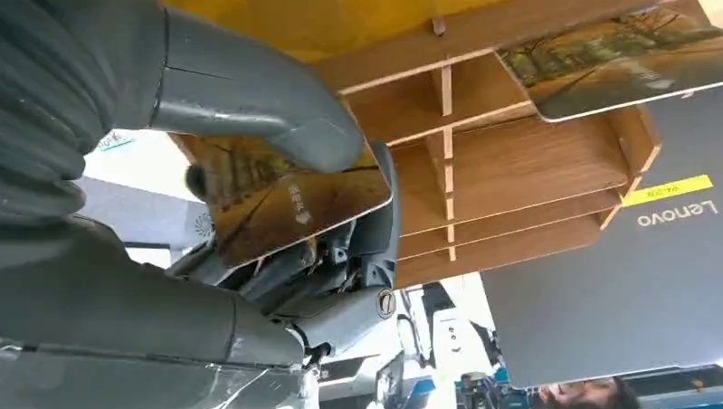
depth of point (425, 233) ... 8.8 in
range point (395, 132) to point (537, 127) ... 3.6 in
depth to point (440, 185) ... 8.0 in
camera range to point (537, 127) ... 8.3 in
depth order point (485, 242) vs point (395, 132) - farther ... point (485, 242)
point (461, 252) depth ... 9.3 in
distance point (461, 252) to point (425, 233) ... 1.2 in
